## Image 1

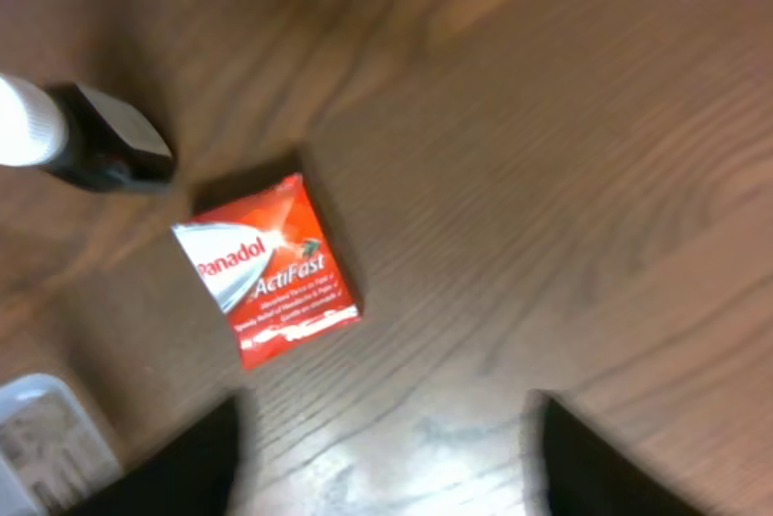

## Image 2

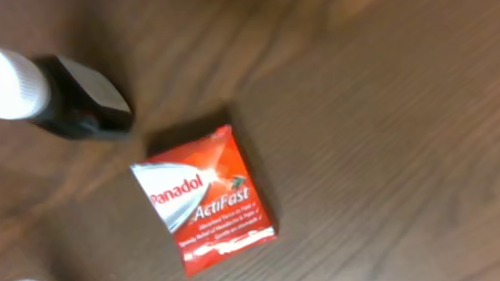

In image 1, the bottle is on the left.
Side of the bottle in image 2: left.
